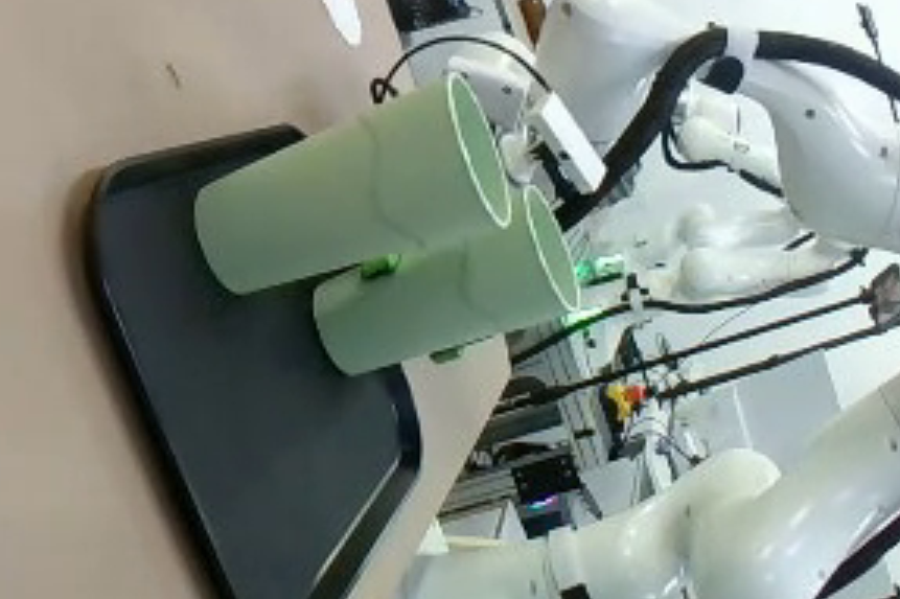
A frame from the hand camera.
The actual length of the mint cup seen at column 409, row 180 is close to 0.167 m.
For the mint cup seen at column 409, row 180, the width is 0.070 m.
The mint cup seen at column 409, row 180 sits 0.547 m from the camera.
